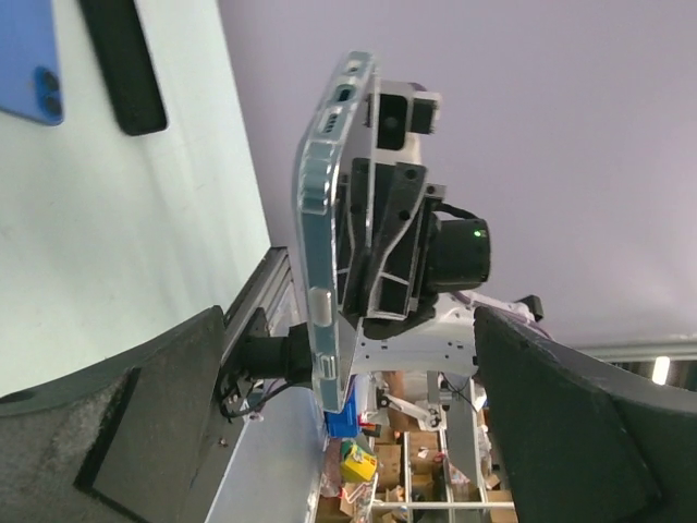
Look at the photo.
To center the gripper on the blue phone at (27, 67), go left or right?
Left
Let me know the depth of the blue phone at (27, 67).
298 millimeters
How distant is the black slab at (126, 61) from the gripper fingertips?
394 millimeters
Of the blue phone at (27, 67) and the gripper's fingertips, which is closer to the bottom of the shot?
The gripper's fingertips
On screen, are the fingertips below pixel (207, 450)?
No
